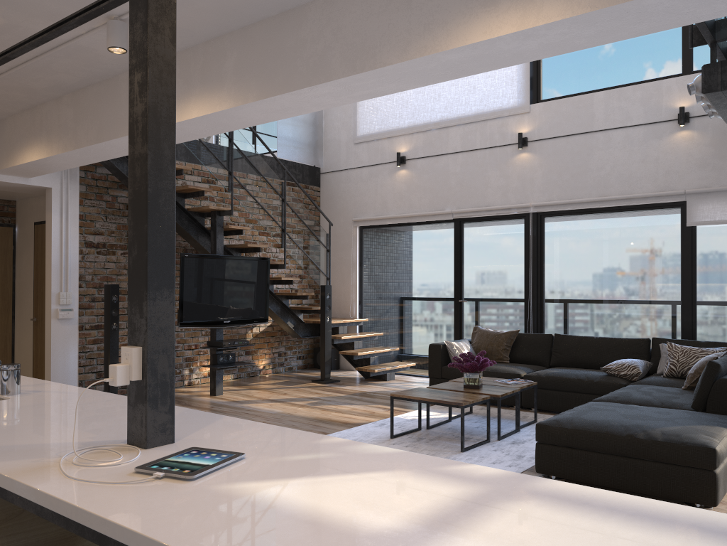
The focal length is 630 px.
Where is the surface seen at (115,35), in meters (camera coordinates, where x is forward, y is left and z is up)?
(3.44, 1.36, 1.35)

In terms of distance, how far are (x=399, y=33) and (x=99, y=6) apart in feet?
4.45

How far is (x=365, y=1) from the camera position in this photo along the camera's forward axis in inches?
120

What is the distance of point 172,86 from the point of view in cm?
189

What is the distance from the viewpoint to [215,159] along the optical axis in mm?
6612

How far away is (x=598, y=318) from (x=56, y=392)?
5.68 metres

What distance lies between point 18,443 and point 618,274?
6192 millimetres

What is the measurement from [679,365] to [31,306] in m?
6.90

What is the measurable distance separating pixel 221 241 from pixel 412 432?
3.12 meters

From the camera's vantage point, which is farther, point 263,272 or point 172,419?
point 263,272

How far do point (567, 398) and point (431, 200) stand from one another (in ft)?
10.9

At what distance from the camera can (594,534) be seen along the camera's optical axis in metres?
1.20

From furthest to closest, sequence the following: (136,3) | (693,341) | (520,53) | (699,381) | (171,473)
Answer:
(693,341), (699,381), (520,53), (136,3), (171,473)

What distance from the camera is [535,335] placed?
6775 mm

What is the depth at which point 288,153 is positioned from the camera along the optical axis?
28.6ft

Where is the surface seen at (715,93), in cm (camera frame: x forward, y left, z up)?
(419, -234, 126)

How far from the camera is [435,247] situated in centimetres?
817

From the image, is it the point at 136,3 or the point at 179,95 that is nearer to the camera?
the point at 136,3

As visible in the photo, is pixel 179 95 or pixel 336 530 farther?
pixel 179 95

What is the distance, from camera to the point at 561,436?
149 inches

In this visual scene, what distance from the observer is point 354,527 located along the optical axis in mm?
1230

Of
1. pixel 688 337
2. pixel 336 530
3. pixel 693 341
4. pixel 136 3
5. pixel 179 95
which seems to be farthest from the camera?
pixel 688 337

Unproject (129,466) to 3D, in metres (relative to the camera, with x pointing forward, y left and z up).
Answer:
(1.65, 0.61, -0.48)
